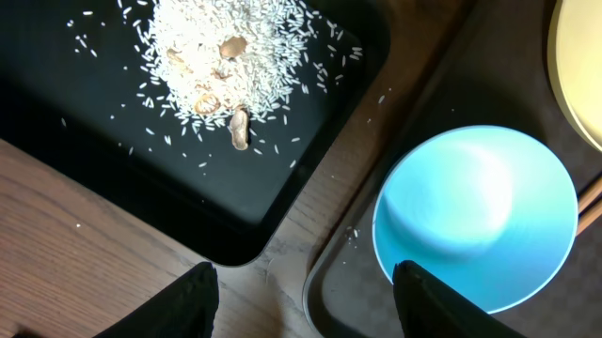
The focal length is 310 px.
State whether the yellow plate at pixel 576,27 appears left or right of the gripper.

That's right.

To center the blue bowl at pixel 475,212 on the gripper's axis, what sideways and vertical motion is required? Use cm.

Shift 13 centimetres right and 6 centimetres down.

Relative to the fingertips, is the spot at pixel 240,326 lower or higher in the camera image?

The spot at pixel 240,326 is lower in the camera image.

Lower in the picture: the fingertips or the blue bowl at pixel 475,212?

In the picture, the fingertips appear lower than the blue bowl at pixel 475,212.

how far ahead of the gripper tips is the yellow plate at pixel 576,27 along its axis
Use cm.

14 centimetres.

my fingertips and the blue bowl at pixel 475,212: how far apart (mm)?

182 millimetres, roughly.

